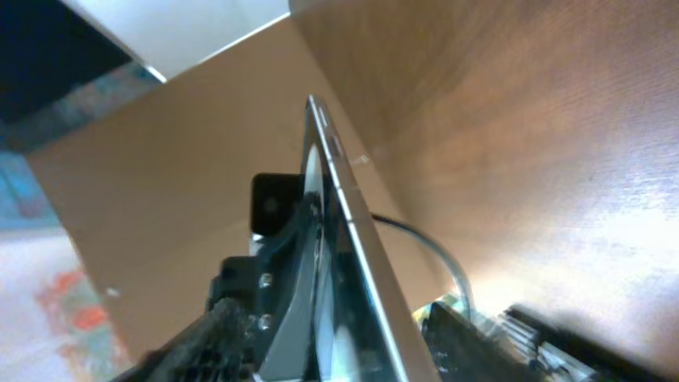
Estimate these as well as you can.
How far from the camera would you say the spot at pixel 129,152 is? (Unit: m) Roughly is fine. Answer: 0.87 meters
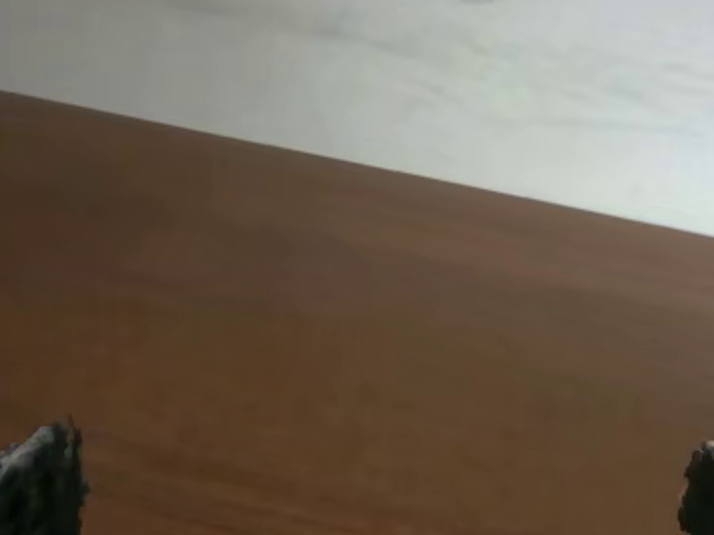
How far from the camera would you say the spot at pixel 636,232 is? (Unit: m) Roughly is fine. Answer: 0.58 meters
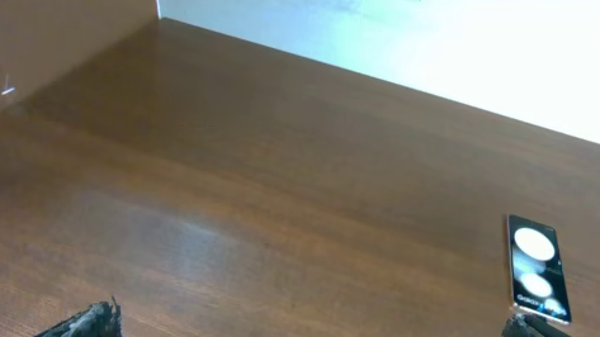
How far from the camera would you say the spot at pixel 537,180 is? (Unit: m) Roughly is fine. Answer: 0.68 meters
